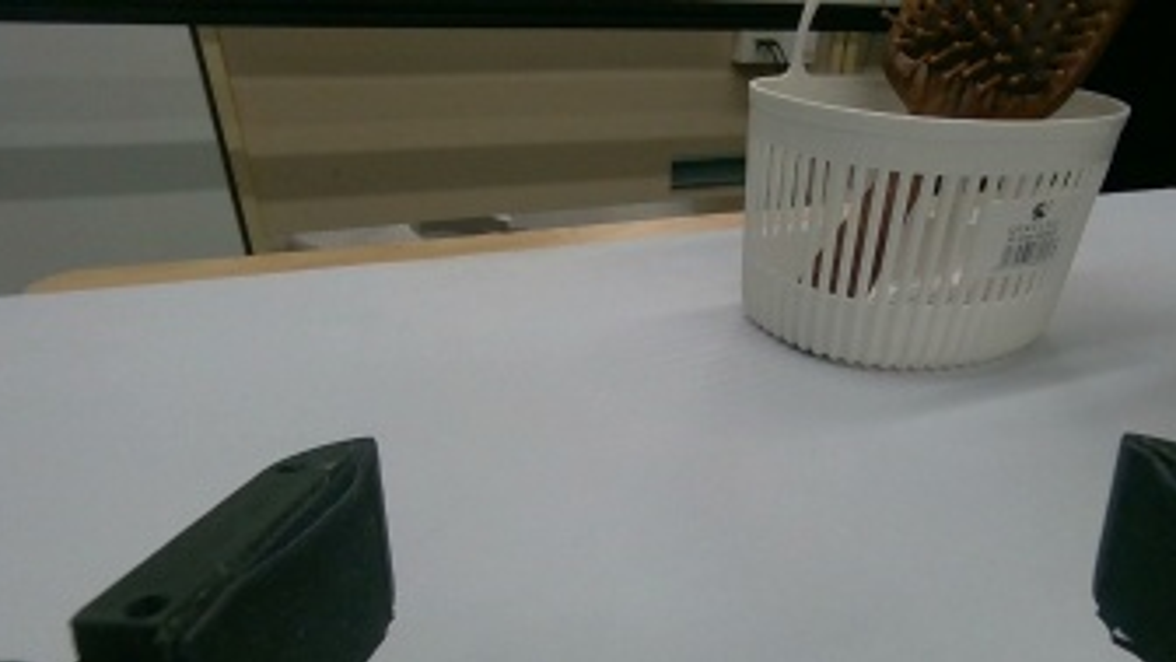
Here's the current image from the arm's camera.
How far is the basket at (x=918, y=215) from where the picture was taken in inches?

11.0

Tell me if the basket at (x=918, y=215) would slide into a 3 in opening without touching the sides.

nope

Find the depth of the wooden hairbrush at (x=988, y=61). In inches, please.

11.9

